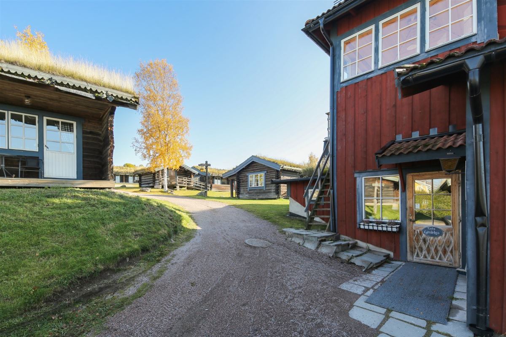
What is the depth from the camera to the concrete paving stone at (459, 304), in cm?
352.9
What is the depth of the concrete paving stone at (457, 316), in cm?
326.4
